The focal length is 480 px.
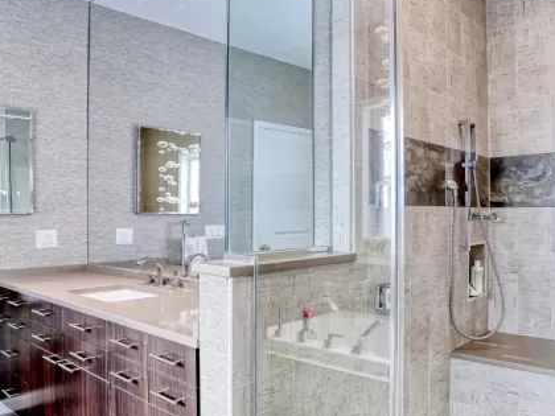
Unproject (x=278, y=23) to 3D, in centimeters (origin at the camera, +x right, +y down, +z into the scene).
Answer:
(1, -80, 209)

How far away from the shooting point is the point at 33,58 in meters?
3.23

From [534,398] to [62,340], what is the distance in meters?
2.33

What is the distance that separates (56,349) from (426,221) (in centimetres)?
194

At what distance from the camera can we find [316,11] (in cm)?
212

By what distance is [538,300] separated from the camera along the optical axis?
2740mm

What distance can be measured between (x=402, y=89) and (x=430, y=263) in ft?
2.99

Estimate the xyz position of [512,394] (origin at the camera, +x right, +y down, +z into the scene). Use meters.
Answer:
(1.21, 0.96, 2.34)

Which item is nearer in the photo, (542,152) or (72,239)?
(542,152)

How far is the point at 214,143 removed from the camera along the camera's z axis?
282 cm

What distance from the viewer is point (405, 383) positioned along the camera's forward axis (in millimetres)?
2251

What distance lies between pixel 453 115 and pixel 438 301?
3.42ft

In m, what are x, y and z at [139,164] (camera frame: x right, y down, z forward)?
(-0.87, -0.28, 3.19)

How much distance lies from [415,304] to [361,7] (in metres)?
1.41

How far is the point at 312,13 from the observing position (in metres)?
2.12

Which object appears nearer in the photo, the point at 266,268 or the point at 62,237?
the point at 266,268

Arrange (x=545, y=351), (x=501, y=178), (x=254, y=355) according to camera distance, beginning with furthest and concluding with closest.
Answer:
(x=501, y=178) > (x=545, y=351) > (x=254, y=355)

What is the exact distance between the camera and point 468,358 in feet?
8.15

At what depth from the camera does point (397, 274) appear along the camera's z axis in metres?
1.94

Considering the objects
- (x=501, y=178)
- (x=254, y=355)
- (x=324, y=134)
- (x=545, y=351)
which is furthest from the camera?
(x=501, y=178)

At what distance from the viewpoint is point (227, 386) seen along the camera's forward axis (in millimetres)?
1568

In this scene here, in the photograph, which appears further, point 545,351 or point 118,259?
point 118,259

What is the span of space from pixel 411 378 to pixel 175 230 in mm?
1618
